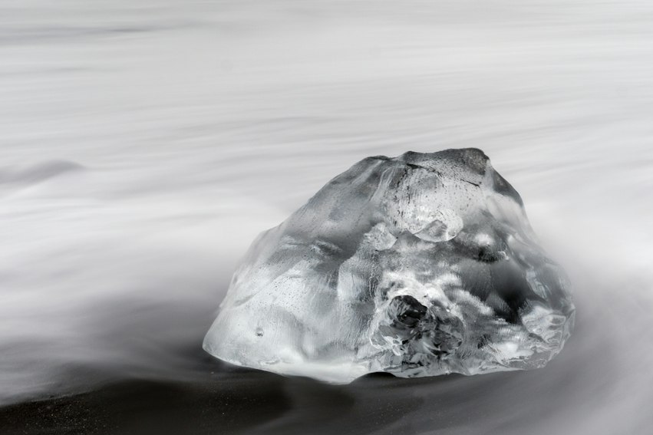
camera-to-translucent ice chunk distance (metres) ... 2.45
